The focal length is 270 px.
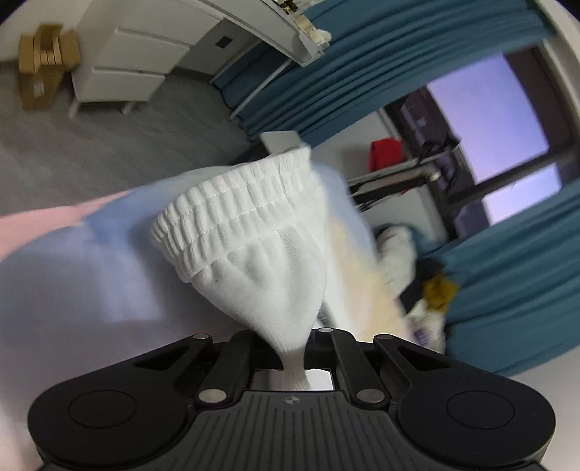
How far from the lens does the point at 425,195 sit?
1647 millimetres

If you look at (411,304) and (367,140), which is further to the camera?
(367,140)

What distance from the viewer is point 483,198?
1.64m

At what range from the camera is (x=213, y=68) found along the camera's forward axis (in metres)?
1.70

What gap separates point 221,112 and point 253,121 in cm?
26.2

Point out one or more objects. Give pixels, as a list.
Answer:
- ribbed elastic band (232,214)
- window (508,105)

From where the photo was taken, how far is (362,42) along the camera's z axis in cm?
139.9

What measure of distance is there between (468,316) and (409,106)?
1.65m

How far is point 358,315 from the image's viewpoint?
0.56 metres

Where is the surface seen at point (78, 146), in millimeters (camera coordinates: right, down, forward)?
(-922, -464, 837)

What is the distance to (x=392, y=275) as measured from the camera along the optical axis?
129.0 centimetres

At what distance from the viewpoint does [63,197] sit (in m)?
0.74

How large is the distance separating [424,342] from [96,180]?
1791 millimetres

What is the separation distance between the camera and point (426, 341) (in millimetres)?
1318

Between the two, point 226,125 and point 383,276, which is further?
point 226,125

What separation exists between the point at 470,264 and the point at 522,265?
0.46 m

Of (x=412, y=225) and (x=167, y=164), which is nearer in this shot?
(x=167, y=164)

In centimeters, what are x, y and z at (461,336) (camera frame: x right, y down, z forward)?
(136.4, 66.5, 179.8)
